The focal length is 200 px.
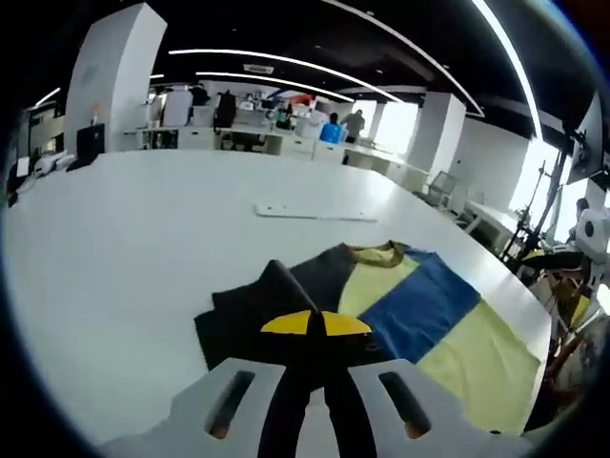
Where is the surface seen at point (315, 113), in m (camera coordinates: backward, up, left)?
(-2.226, 1.407, -0.018)

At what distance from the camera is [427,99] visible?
3.437m

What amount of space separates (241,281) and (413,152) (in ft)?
15.690

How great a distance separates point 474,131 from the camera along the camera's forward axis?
3.344 meters

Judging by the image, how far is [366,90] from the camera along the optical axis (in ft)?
17.850

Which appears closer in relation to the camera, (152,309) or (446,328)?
(152,309)

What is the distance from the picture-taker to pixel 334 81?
545.9cm

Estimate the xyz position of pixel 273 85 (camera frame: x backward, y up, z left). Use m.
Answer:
(-5.386, 4.655, 1.335)

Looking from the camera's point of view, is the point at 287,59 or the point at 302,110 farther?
the point at 302,110

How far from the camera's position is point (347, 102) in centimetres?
620.2

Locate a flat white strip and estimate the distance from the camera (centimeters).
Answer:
(314, 211), 44.5 centimeters

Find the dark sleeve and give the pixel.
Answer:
[276,305]

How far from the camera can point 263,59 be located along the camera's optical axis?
13.340 feet

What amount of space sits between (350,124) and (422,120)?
172.2 cm

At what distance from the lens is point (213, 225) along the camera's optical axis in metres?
0.308

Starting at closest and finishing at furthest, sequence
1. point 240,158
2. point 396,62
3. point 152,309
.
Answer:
point 152,309 < point 240,158 < point 396,62

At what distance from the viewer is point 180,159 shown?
0.586 m

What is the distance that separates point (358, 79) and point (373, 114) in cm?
133.9

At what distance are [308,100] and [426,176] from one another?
481.7cm
